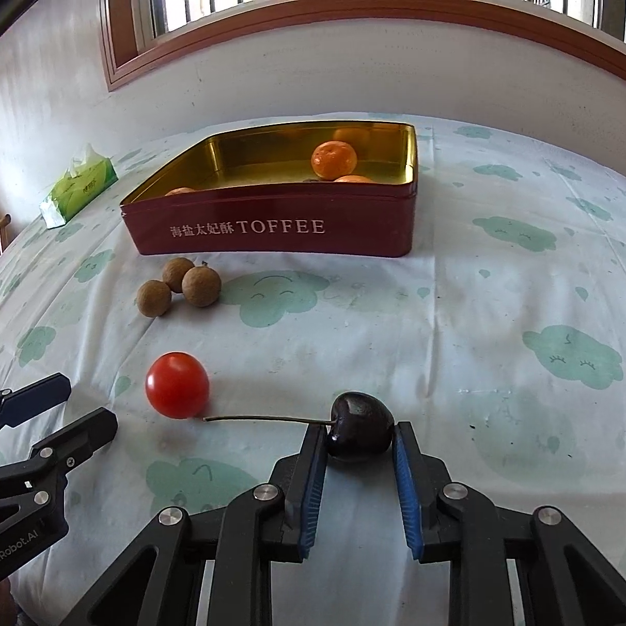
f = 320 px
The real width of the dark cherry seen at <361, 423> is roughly 2 cm.
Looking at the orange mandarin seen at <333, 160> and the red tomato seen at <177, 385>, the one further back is the orange mandarin.
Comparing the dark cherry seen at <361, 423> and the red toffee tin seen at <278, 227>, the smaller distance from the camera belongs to the dark cherry.
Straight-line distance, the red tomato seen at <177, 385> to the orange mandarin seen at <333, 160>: 24 cm.
